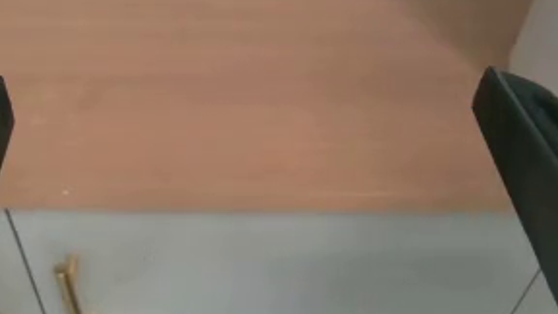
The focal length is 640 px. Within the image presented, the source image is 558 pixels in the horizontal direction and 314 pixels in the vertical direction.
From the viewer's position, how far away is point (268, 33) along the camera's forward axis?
0.521m

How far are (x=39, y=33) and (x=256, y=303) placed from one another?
283 millimetres

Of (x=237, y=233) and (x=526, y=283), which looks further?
(x=526, y=283)

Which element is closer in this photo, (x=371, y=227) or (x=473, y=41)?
(x=371, y=227)

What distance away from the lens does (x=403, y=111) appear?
0.467 metres

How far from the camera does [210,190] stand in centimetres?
40.1

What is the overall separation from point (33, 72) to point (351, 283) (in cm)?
29.1

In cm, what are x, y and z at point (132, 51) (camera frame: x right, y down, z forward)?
(-11.9, -8.6, 49.2)

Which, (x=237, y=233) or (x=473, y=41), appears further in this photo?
(x=473, y=41)

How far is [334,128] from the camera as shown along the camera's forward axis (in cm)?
44.8

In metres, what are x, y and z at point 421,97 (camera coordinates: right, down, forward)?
(0.103, -0.045, 0.479)

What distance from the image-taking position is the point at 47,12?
0.522 meters

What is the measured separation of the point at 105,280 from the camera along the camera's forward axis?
0.458m

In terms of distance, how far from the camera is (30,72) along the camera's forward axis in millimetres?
466

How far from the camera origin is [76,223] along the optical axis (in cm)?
39.5

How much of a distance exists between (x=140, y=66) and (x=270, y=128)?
0.119 m

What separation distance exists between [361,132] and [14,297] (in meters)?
0.294

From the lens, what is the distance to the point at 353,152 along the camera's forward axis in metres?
0.435

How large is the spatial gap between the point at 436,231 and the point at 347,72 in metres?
0.142

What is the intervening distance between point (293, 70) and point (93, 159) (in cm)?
17.1

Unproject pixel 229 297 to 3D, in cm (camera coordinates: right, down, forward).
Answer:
(-4.0, 10.8, 49.0)
